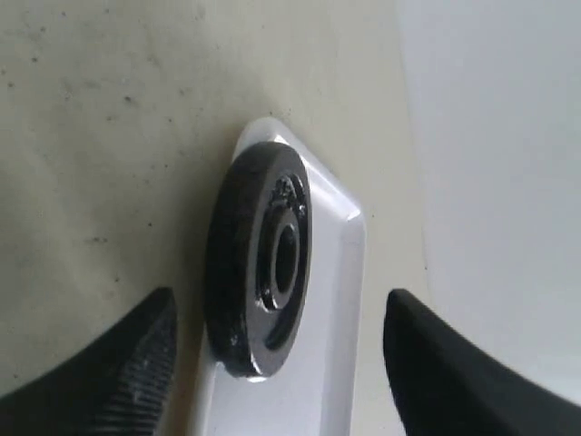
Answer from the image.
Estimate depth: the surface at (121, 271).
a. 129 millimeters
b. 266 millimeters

a

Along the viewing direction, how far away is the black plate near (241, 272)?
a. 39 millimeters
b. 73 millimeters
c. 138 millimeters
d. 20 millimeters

c

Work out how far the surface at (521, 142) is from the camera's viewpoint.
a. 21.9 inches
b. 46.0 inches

a

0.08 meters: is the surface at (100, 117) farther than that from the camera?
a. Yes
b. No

a

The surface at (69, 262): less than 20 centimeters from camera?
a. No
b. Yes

b

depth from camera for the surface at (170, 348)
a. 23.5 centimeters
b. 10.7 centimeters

b

